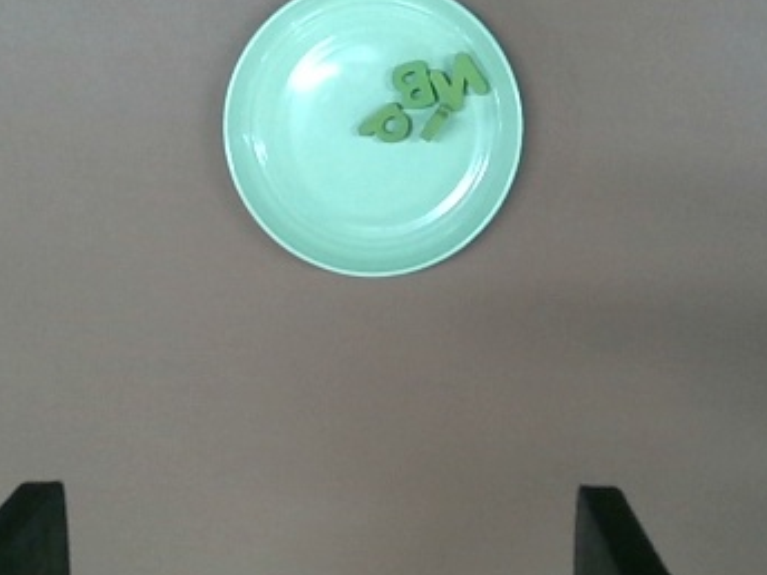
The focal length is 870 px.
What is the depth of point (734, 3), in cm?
58.0
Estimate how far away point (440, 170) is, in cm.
59.5
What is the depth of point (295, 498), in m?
0.642
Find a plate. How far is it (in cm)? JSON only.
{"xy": [391, 199], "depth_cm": 60.1}
